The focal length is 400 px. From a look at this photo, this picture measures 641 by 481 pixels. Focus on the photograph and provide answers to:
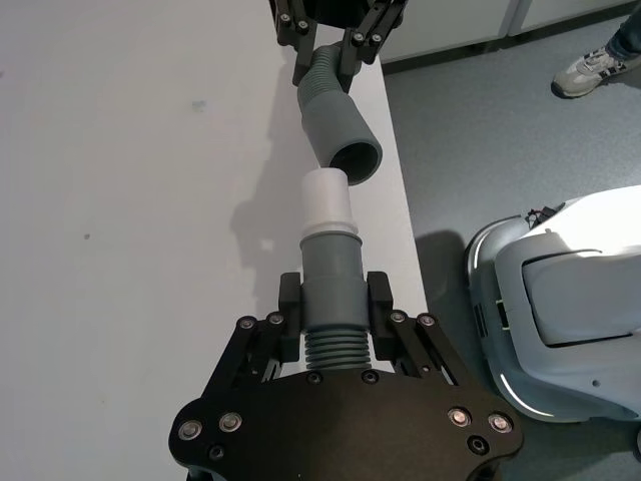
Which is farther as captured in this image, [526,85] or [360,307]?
[526,85]

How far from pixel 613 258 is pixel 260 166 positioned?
23.54 inches

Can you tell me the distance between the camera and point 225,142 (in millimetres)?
363

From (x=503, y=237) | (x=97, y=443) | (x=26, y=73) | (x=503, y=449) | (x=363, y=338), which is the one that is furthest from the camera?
(x=503, y=237)

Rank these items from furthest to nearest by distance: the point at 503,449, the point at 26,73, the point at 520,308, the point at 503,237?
the point at 503,237 → the point at 520,308 → the point at 26,73 → the point at 503,449

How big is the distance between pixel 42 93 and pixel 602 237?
0.85 m

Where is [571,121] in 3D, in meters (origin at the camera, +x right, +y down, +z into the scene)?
(0.677, -0.323, 1.050)

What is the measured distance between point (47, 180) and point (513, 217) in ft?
2.89

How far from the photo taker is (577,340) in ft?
2.07

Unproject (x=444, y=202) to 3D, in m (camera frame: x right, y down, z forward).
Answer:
(0.319, -0.100, 1.008)

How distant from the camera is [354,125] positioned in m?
0.21

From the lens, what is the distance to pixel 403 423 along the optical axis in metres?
0.11

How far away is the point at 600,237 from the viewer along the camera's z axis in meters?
0.70

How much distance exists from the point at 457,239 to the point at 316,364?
884mm

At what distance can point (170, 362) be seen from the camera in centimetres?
30.7

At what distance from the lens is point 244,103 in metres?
0.37

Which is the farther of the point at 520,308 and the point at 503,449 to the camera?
the point at 520,308

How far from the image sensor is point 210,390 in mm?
137

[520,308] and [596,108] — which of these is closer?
[520,308]

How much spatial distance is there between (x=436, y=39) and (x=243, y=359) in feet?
3.72

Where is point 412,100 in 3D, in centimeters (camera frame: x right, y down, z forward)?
(26.1, -39.8, 110.7)

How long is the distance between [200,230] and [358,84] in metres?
0.20

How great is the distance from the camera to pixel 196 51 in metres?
0.40
